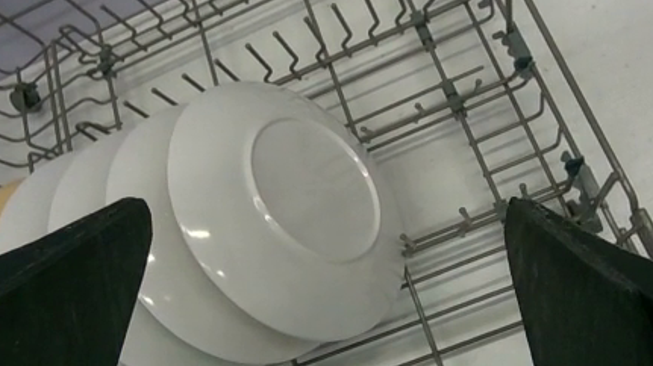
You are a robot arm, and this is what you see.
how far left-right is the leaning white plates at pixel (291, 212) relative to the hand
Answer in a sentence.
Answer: The left/right displacement of the leaning white plates at pixel (291, 212) relative to the tool tip is 1.1 inches to the left.
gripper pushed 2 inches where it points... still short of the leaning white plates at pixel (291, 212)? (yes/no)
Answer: yes
